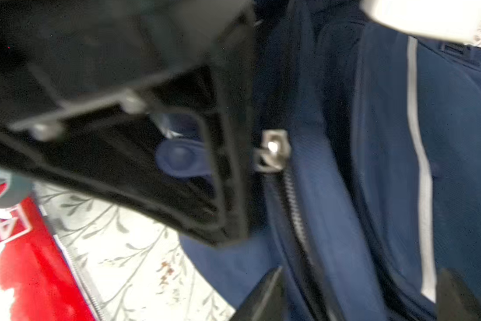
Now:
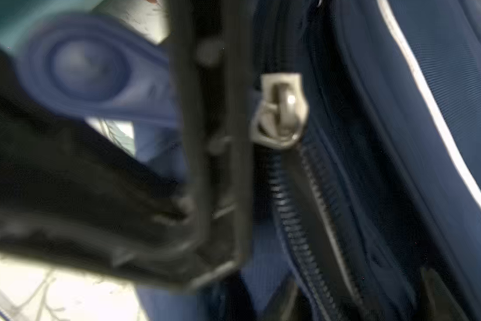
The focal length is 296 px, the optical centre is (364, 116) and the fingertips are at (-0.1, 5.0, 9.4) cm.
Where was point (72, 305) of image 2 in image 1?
[139, 309]
